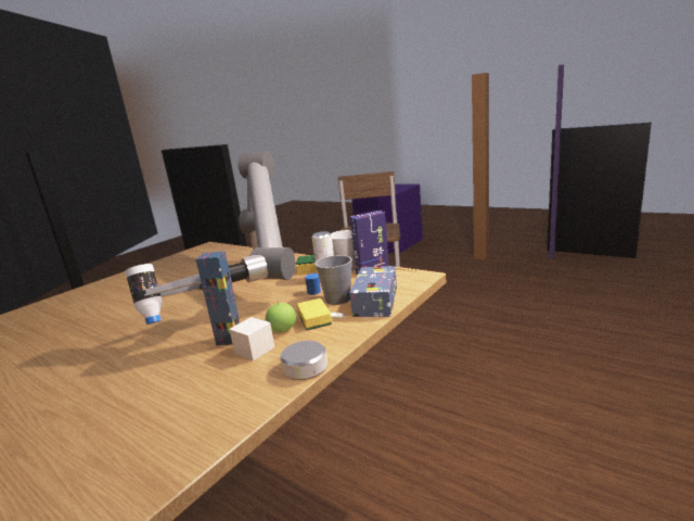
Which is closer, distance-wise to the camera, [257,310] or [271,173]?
[257,310]

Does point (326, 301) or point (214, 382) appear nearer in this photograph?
point (214, 382)

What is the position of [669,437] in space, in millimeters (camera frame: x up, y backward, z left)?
(-668, -1602, -1216)

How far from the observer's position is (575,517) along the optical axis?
1347mm

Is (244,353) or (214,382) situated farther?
(244,353)

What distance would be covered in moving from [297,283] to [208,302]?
357 millimetres

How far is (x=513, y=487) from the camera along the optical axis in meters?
1.472

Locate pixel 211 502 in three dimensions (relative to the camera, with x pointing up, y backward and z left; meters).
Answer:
(-0.883, -1.555, 0.494)

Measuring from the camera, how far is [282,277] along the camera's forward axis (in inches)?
40.01

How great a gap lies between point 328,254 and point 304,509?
94.7 cm

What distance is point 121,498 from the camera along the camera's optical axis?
545 mm

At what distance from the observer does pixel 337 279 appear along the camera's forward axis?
100.4 centimetres

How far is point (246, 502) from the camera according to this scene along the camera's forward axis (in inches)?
60.55

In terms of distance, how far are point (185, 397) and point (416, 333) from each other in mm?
1949

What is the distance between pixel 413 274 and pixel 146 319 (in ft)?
2.201

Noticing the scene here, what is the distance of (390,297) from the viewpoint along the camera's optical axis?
95.5 centimetres

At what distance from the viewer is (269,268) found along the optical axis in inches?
39.72
